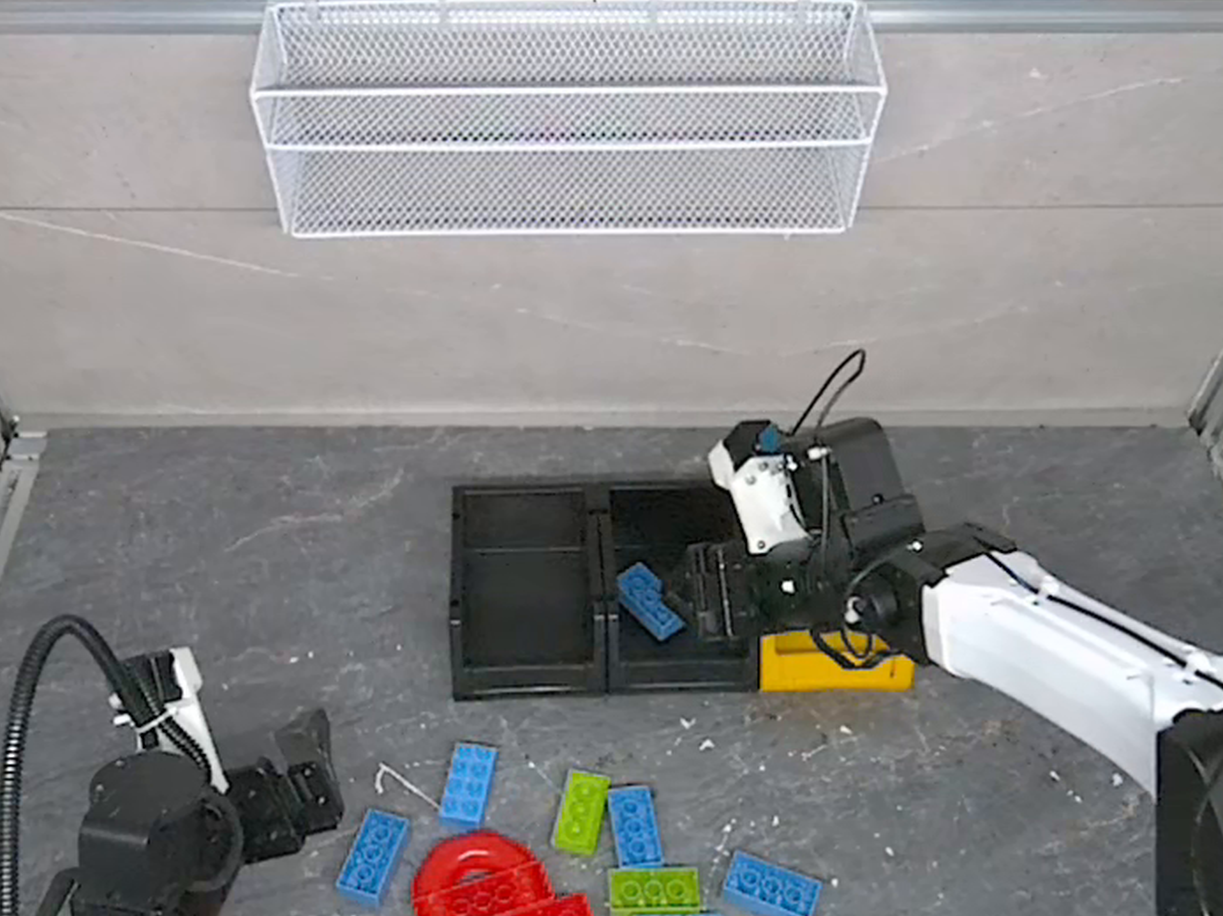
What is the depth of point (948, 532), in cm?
73.6
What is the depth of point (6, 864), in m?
0.597
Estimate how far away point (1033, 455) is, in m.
1.214
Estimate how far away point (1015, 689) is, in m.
0.655
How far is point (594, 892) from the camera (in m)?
0.932
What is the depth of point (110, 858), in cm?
63.0
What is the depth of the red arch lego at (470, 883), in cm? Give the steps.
Opposite edges: (410, 913), (529, 853)
Actual span ≈ 9.5 cm
Span in pixels = √((529 − 410)² + (913 − 853)²) = 133 px
Focal length ≈ 1280 px
Distance = focal length × actual span ÷ span in pixels = 1280 × 9.5 ÷ 133 = 91.4 cm
